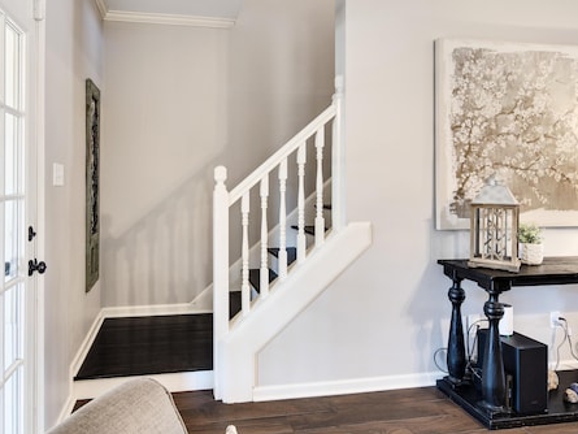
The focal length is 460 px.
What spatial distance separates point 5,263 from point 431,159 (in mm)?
2390

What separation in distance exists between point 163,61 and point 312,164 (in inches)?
60.0

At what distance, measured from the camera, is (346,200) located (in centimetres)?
280

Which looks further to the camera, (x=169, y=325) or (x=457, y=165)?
(x=169, y=325)

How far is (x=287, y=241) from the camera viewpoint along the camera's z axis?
148 inches

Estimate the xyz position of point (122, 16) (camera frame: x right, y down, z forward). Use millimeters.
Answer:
(-1337, -1608, 3573)

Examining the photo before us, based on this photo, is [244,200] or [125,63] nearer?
[244,200]

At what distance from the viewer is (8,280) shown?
5.12ft

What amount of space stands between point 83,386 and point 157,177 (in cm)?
181

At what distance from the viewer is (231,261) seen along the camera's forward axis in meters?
3.94

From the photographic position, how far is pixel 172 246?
3.80 m

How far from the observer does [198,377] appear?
2.70 m

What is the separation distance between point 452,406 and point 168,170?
2660 millimetres

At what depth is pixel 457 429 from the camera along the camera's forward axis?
241 centimetres

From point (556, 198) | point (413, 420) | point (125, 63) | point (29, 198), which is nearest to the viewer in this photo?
point (29, 198)

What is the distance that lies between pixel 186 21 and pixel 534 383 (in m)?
3.47

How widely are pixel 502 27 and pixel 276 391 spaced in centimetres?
264

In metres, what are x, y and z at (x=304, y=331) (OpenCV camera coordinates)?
(0.09, 0.68, 2.72)

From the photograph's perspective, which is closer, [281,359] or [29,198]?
[29,198]

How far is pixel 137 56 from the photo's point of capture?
365cm

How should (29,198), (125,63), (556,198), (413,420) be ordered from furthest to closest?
(125,63)
(556,198)
(413,420)
(29,198)

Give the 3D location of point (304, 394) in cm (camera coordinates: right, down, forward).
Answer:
(9, 105, 271)

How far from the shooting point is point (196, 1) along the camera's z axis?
340 centimetres
